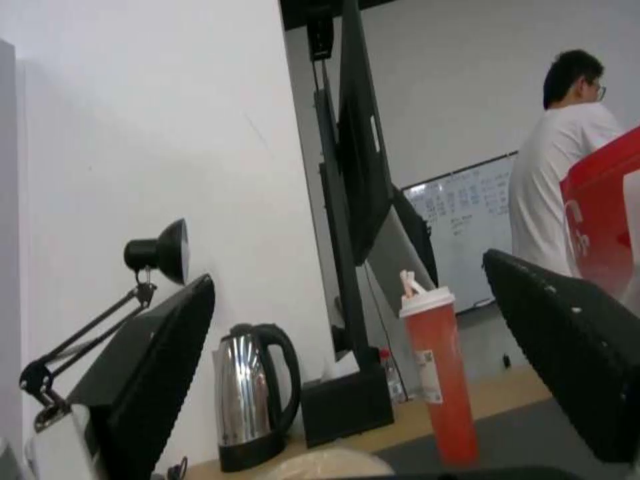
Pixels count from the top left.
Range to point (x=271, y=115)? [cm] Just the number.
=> 95
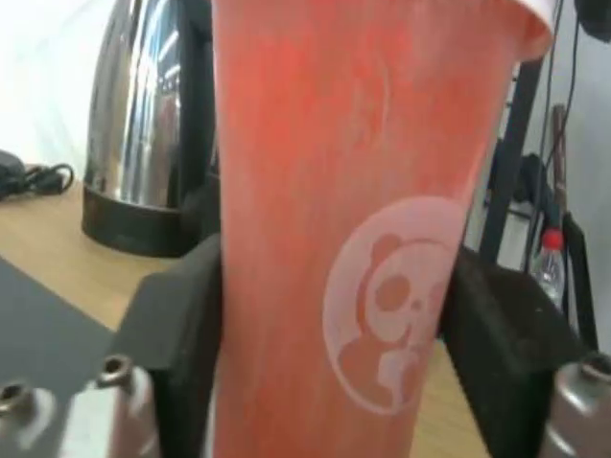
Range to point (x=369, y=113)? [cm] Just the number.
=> 8
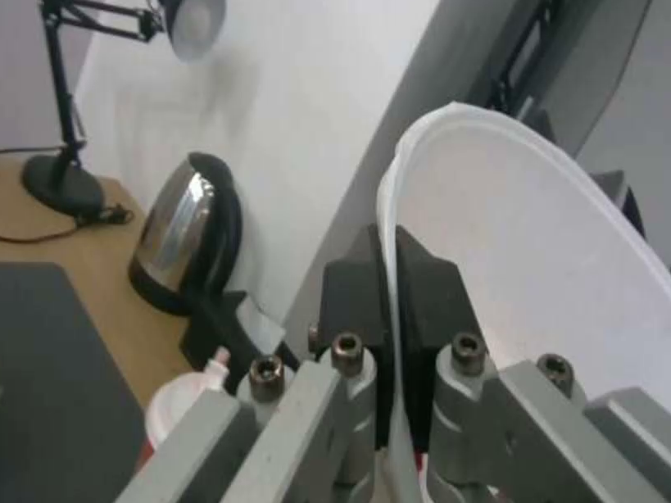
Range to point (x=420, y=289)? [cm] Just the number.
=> 11
